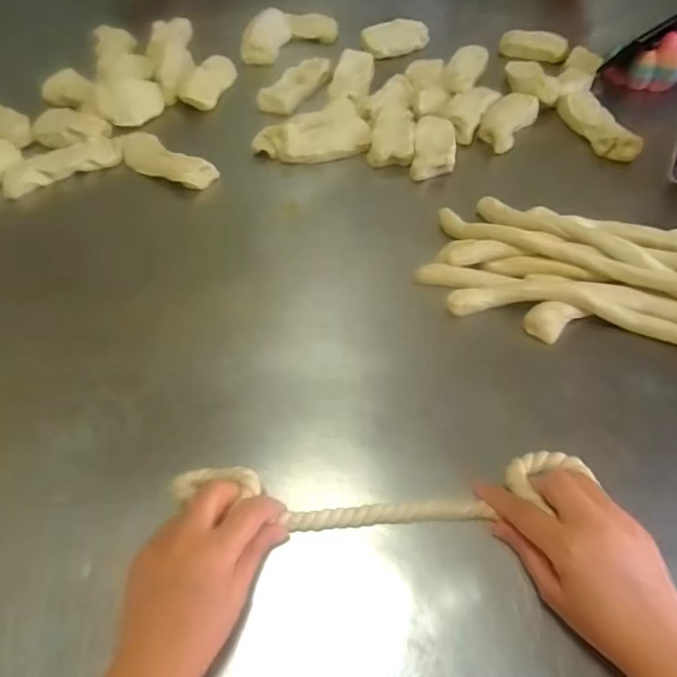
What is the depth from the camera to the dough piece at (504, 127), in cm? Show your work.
Edge pixels: (535, 96), (490, 147)
Actual size across the line of sight ~ 8.3 cm
Size in the image = sqrt((535 - 490)**2 + (147 - 96)**2) = 68 px
Focal length ~ 570 px
Depth = focal length * actual size / size in the image = 570 * 8.3 / 68 = 69.6 cm
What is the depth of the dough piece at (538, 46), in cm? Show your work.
Edge pixels: (499, 41), (568, 50)
Actual size across the line of sight ~ 9.9 cm
Size in the image = sqrt((568 - 499)**2 + (50 - 41)**2) = 70 px
Depth = focal length * actual size / size in the image = 570 * 9.9 / 70 = 80.6 cm
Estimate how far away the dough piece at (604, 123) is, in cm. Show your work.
Edge pixels: (562, 95), (633, 159)
Actual size across the line of sight ~ 11.8 cm
Size in the image = sqrt((633 - 562)**2 + (159 - 95)**2) = 96 px
Depth = focal length * actual size / size in the image = 570 * 11.8 / 96 = 70.1 cm
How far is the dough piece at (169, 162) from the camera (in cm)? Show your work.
Edge pixels: (121, 140), (212, 183)
Actual size across the line of sight ~ 11.4 cm
Size in the image = sqrt((212 - 121)**2 + (183 - 140)**2) = 101 px
Depth = focal length * actual size / size in the image = 570 * 11.4 / 101 = 64.3 cm
